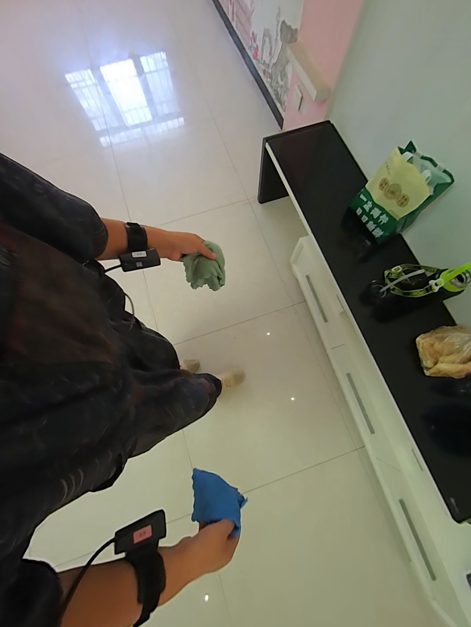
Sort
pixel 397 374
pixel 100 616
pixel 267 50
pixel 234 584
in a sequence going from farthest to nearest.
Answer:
pixel 267 50 > pixel 234 584 > pixel 397 374 > pixel 100 616

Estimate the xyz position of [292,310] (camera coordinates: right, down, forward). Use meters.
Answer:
(0.354, -0.017, 1.431)

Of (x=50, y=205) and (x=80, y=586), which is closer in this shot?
(x=50, y=205)

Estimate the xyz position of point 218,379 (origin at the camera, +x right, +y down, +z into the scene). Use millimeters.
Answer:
(-86, 338, 1182)

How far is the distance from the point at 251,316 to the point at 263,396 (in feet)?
1.653

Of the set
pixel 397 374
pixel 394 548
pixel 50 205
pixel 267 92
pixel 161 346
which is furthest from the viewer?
pixel 267 92

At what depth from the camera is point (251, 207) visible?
1.688 m

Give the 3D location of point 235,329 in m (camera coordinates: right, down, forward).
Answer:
(0.001, 0.098, 1.410)

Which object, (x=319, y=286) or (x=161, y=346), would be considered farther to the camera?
(x=319, y=286)

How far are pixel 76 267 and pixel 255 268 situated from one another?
1.345 meters

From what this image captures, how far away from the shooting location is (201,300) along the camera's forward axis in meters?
1.481

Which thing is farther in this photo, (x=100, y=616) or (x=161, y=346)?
(x=161, y=346)

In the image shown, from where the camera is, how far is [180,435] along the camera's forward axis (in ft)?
4.197

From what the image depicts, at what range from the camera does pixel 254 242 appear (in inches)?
64.10

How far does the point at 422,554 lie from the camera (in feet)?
3.303

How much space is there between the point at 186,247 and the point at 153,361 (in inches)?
16.77

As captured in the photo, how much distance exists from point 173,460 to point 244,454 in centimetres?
37.5

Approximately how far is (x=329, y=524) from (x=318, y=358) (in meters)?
1.037

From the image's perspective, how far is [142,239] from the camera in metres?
0.457

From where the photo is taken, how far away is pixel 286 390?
4.694ft

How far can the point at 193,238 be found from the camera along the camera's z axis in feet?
1.718

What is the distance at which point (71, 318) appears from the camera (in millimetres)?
258

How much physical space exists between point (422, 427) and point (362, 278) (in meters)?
0.801
